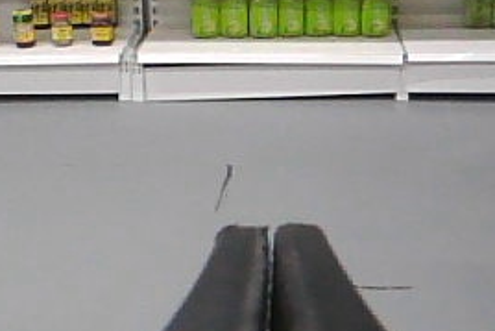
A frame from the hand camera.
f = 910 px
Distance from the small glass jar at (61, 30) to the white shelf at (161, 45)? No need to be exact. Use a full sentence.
The vector from the white shelf at (161, 45) to the small glass jar at (61, 30) has a length of 0.34 m.

